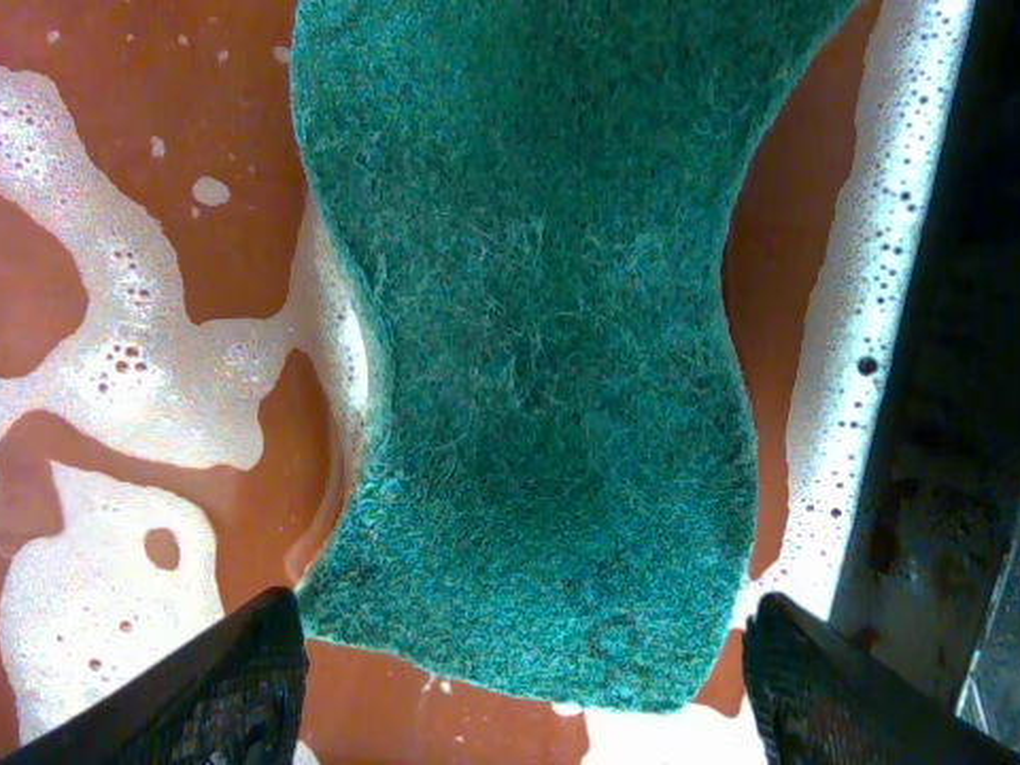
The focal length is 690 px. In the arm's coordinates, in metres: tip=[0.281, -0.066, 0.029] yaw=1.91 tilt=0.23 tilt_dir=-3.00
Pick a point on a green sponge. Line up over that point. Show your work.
Green sponge: at (521, 343)
Going straight down, the gripper lands at: (517, 597)
Gap right in the picture ≈ 0.001 m
Gap up in the picture ≈ 0.038 m
Picture right, in the arm's axes = (cos(yaw), sin(yaw)) = (cos(1.91), sin(1.91)) = (-0.333, 0.943)
Picture up, in the arm's axes = (-sin(yaw), cos(yaw)) = (-0.943, -0.333)
Move = gap right · picture right + gap up · picture up = 0.001 · (-0.333, 0.943) + 0.038 · (-0.943, -0.333) = (-0.036, -0.012) m
Goal = tip + move = (0.281, -0.066) + (-0.036, -0.012) = (0.245, -0.078) m
Distance to move = √((-0.036)² + (-0.012)²) = 0.038 m
Lined up already (within 0.02 m)? 0.038 ≥ 0.02, so no
